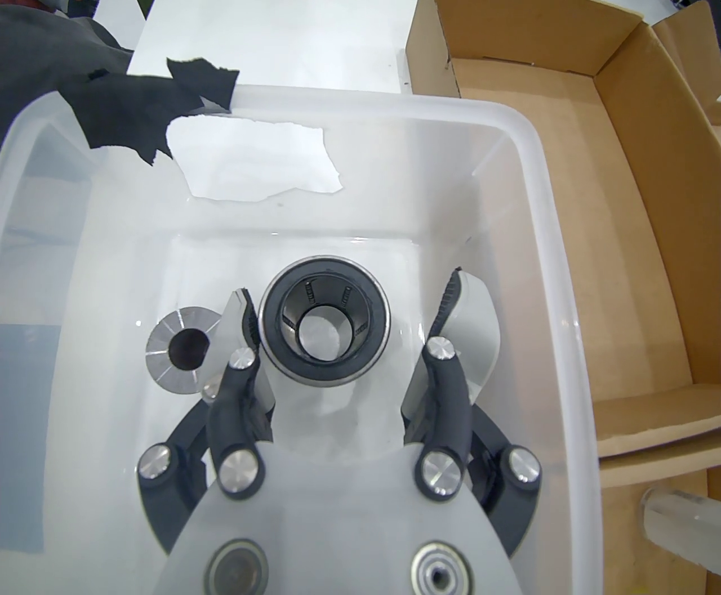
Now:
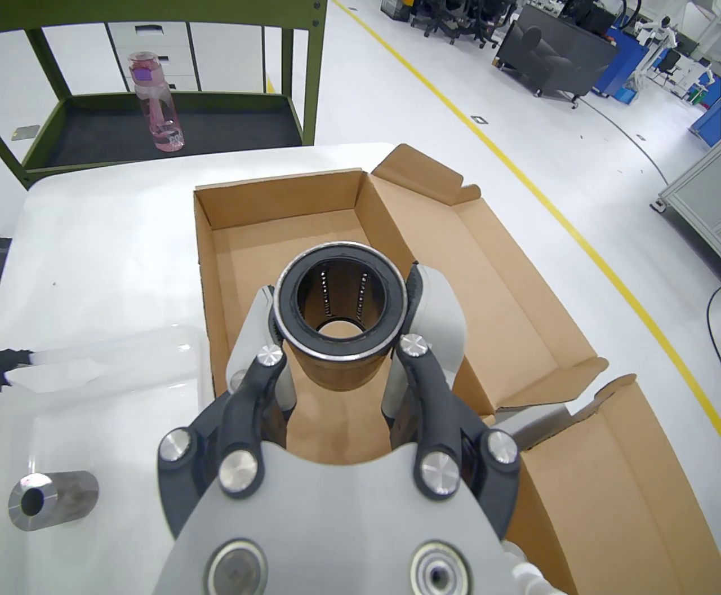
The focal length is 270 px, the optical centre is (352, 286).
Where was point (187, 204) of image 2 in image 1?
[373, 17]
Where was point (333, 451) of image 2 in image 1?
hidden
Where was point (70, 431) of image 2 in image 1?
[222, 266]
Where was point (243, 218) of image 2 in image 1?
[458, 45]
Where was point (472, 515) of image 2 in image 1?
on the gripper
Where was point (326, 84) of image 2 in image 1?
out of view
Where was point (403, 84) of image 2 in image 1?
out of view
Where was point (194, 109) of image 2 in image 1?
out of view
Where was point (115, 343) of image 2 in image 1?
[390, 110]
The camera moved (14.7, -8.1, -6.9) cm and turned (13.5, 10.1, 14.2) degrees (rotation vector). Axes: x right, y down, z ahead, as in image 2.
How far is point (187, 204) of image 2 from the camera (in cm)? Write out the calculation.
Match in image 1: (373, 17)
Lens distortion: too large to triangulate
Depth ≈ 37.5 cm
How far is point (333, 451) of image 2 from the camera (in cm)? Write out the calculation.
Match in image 1: hidden, so can't triangulate
Depth ≈ 25.0 cm
